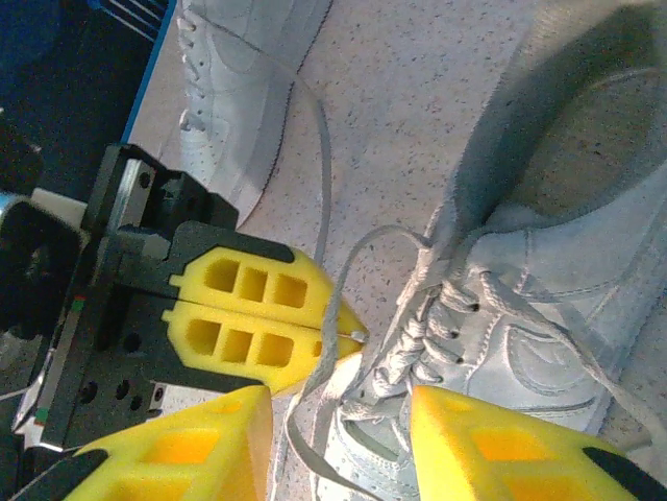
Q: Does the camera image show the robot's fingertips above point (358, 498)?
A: yes
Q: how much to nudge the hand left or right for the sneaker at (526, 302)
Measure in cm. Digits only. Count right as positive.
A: 5.6
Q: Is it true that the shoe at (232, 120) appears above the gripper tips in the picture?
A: yes
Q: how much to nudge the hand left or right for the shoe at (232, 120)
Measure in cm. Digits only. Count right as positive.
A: -8.9
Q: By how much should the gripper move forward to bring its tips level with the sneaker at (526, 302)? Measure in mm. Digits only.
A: 34
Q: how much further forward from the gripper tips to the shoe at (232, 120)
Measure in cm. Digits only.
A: 29.0
